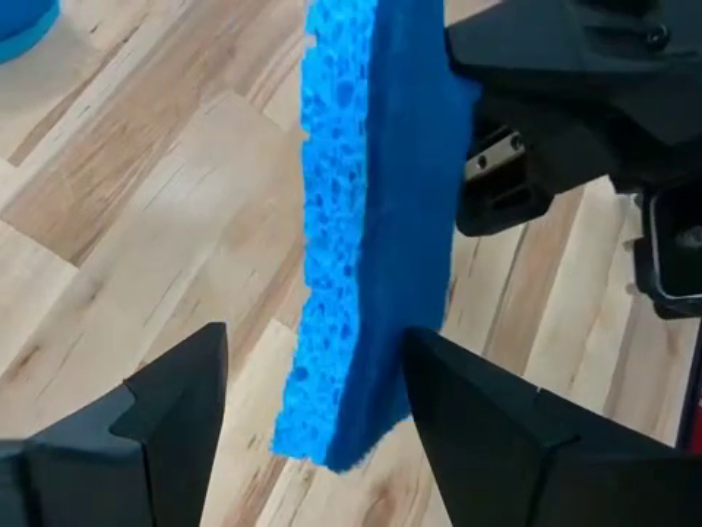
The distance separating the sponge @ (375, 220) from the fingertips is 33 mm.
